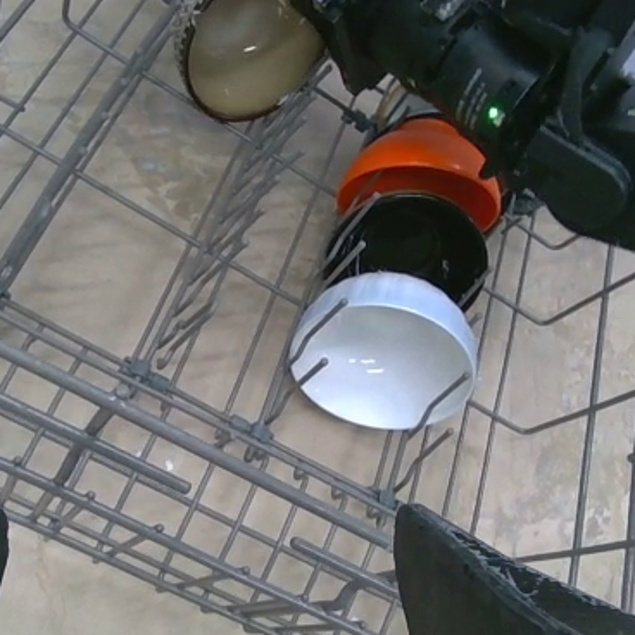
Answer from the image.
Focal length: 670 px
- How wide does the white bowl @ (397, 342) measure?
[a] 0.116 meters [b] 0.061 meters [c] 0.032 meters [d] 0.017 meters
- a
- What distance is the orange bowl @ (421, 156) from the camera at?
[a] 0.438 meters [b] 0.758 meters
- a
